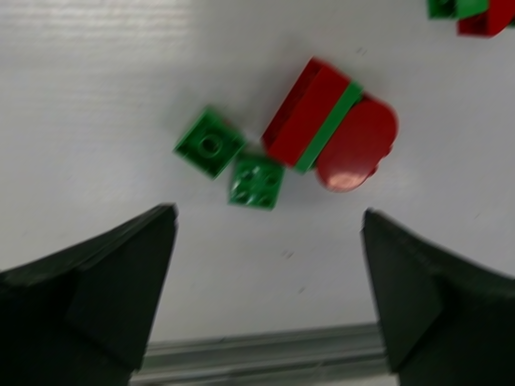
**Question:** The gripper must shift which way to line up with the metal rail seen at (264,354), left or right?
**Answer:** The answer is left.

